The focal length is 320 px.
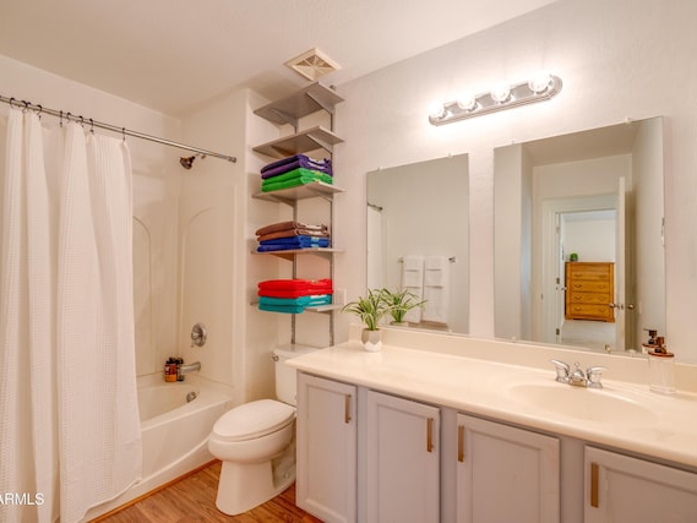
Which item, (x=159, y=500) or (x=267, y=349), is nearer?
(x=159, y=500)

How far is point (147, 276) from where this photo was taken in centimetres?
255

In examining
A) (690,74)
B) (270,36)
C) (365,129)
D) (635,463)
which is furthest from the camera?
(365,129)

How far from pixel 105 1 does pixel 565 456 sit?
2590mm

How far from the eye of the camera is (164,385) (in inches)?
96.7

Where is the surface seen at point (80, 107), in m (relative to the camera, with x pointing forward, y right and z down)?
(2.21, -1.83, -1.05)

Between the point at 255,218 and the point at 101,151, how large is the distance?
3.01 feet

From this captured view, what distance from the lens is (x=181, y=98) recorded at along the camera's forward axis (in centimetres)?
241

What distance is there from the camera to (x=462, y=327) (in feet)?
5.55

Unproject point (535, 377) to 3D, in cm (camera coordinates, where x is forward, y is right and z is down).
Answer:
(136, 79, 49)

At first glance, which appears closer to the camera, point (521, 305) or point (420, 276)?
point (521, 305)

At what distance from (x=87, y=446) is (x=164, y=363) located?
1.11m

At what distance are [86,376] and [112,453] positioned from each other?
1.38 ft

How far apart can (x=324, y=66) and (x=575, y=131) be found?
136 cm

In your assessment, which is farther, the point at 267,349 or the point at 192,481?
the point at 267,349

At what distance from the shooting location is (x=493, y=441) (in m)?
1.07

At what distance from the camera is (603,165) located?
1.38 m

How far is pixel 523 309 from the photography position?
60.4 inches

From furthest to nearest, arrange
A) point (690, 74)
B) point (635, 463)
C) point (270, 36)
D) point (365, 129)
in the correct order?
point (365, 129)
point (270, 36)
point (690, 74)
point (635, 463)

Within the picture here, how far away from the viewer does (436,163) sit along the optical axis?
178cm

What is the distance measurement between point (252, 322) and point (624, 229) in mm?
2090

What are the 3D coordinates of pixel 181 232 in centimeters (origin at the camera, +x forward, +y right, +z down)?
(268, -138, -24)

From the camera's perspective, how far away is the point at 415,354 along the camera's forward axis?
1720 mm
